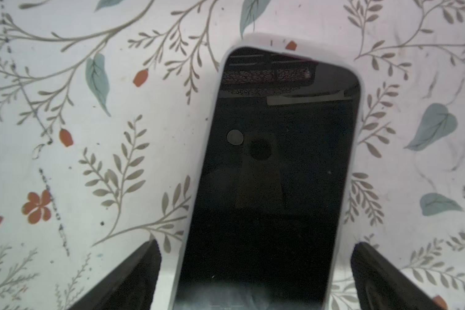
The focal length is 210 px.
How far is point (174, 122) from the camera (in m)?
0.114
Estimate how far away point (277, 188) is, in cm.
10.4
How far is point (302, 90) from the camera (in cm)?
10.5
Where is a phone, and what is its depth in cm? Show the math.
Position in the image: (256, 261)
Edge pixels: (199, 181), (340, 209)
Apparent size = sqrt((340 - 199)^2 + (209 - 181)^2) = 144 px
Actual size: about 7.1 cm
Distance from the camera = focal length * actual size / apparent size = 210 * 7.1 / 144 = 10.4 cm
